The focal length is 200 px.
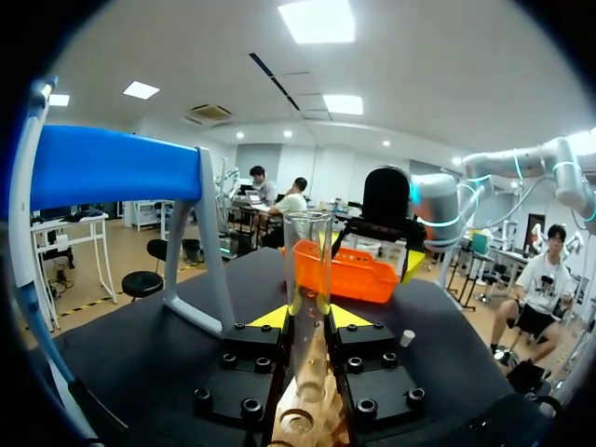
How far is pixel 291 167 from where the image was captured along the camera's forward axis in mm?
5280

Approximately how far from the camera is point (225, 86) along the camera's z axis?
88.30 inches

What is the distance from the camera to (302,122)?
11.862ft

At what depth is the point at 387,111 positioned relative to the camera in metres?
2.618

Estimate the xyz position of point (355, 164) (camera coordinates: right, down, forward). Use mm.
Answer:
(1265, -1836, 4962)

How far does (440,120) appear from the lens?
7.481ft

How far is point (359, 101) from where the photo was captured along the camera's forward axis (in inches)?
97.04

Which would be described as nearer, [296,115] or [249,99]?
[249,99]

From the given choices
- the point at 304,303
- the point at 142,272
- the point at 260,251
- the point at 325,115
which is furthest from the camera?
the point at 325,115

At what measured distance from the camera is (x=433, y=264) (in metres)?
3.776

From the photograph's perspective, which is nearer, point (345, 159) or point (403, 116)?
point (403, 116)

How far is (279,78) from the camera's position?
212.1cm

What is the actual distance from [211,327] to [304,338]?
229 millimetres

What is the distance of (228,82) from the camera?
7.030 ft

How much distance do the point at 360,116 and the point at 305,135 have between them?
5.548 feet

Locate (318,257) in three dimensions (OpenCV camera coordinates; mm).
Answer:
(5, 11, 90)

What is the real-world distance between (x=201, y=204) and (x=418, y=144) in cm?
450.8

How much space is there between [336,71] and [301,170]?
3.480m

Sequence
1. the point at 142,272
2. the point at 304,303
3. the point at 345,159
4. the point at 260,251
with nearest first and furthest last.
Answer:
the point at 304,303
the point at 260,251
the point at 142,272
the point at 345,159

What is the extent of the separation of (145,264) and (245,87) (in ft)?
9.504

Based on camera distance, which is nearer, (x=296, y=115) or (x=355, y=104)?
(x=355, y=104)

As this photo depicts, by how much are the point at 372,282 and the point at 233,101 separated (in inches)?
148.76

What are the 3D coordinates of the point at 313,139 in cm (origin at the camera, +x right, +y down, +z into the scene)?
(13.9, -237.6, 461.2)
